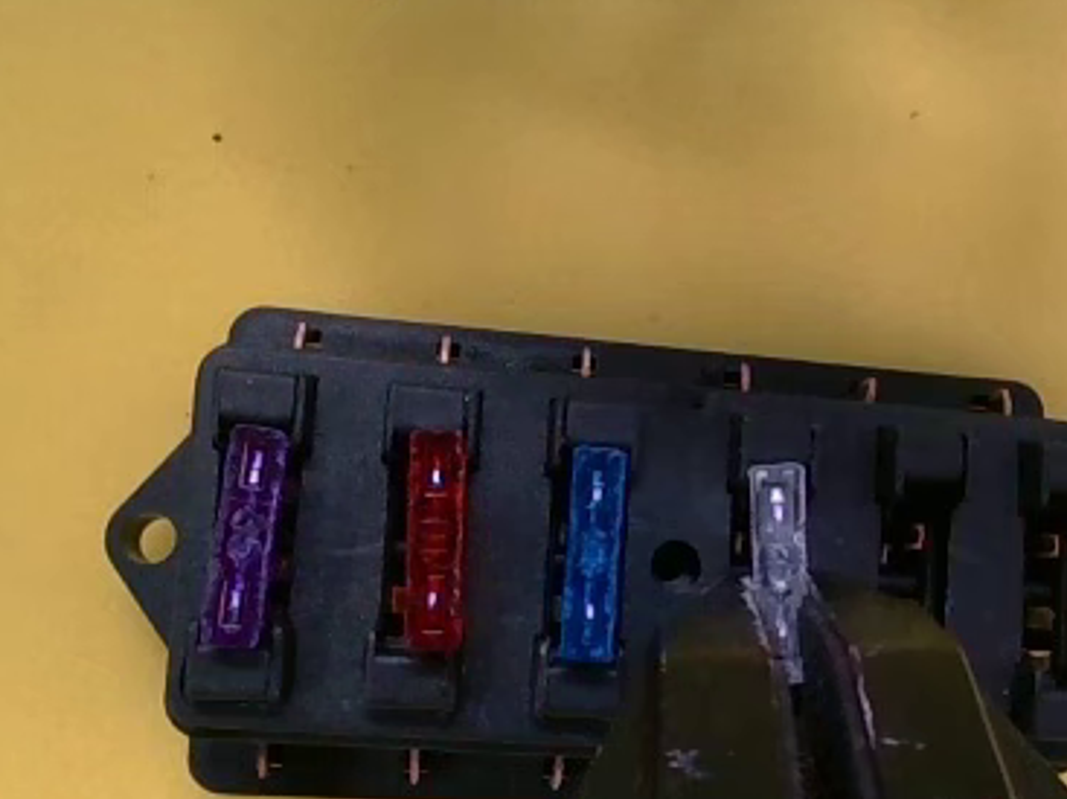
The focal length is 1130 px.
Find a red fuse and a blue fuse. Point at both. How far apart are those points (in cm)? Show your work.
Red fuse: pixel (428, 602), depth ≈ 10.4 cm
Blue fuse: pixel (597, 475), depth ≈ 10.7 cm
Gap across the image ≈ 1.9 cm
Depth gap = 10.7 − 10.4 = 0.3 cm
Distance = √(gap across the image² + depth gap²) = √(1.9² + 0.3²) = 1.9 cm
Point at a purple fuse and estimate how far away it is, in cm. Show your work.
Pixel: (254, 486)
Edge pixels: (229, 650), (263, 429)
Span in pixels = √((263 − 229)² + (650 − 429)²) = 224 px
Actual span ≈ 2.0 cm
Distance = focal length × actual span / span in pixels = 1130 × 2.0 / 224 = 10.1 cm
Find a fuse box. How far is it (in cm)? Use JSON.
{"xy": [440, 530], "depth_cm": 10.5}
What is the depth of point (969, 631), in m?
0.11
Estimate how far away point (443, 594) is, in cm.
10.4
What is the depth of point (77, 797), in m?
0.12
